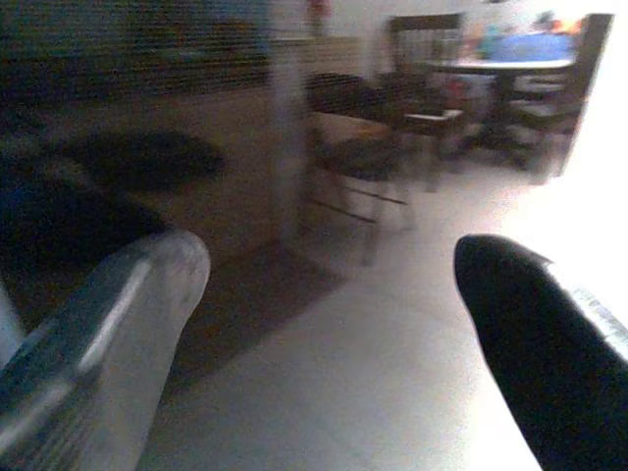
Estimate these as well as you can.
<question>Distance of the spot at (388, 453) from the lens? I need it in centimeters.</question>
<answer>83.5 cm.</answer>
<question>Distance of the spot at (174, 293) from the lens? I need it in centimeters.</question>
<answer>8.4 cm.</answer>
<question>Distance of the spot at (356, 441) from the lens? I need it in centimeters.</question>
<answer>85.3 cm.</answer>
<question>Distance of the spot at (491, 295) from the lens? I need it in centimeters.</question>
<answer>8.5 cm.</answer>
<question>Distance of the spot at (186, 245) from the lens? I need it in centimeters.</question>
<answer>8.8 cm.</answer>
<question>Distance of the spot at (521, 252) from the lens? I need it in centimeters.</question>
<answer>8.0 cm.</answer>
